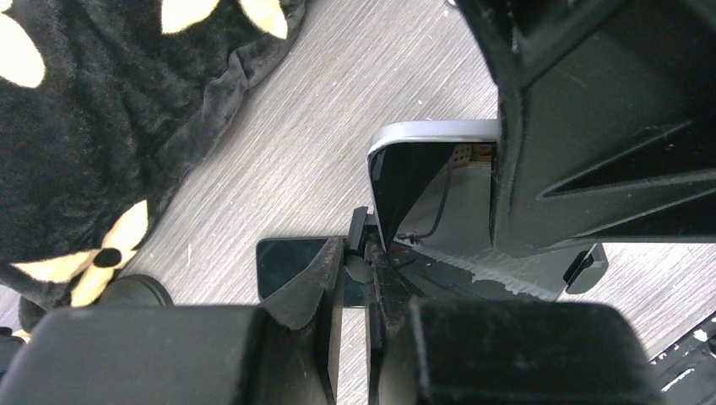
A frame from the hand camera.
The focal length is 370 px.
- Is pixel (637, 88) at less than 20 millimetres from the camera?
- no
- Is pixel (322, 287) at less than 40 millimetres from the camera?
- no
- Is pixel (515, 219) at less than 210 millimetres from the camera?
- yes
